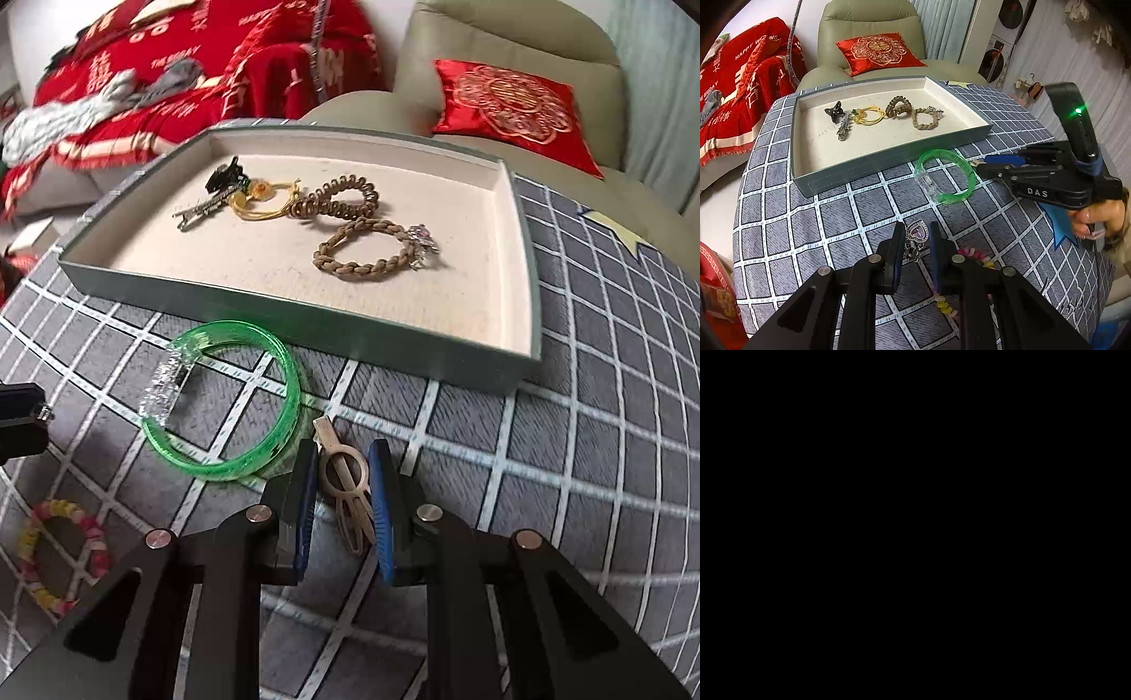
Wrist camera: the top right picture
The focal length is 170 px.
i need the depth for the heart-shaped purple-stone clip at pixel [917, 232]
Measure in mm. Around 127 mm
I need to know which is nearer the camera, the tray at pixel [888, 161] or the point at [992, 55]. The tray at pixel [888, 161]
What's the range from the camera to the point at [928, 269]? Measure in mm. Around 137 mm
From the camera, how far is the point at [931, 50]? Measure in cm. Around 99.8 cm
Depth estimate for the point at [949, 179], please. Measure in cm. Around 20.2 cm
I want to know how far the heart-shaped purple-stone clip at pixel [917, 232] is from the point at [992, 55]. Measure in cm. Around 186.7 cm
